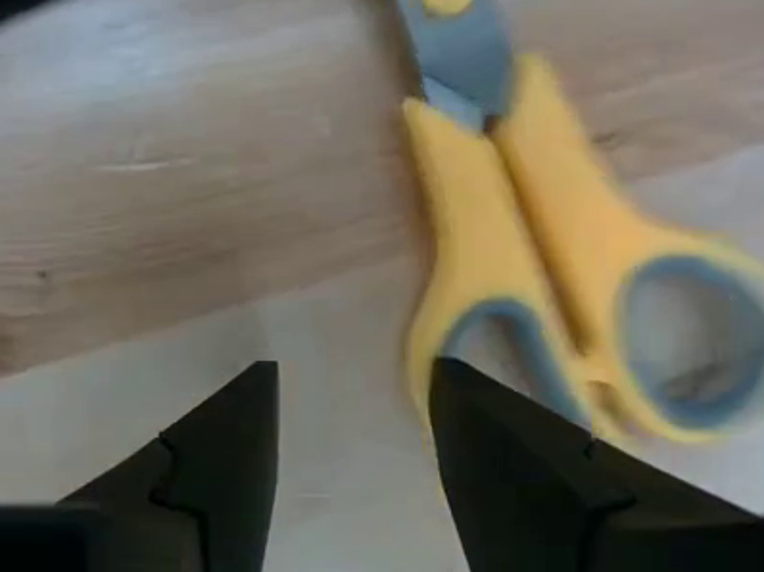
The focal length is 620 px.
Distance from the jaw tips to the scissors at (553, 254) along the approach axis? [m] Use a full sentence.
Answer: Measured along the approach axis, the fingertips are short of the scissors at (553, 254) by 0.015 m.
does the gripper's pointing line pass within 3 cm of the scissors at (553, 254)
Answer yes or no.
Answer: No.
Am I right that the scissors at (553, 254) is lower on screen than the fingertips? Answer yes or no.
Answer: No.
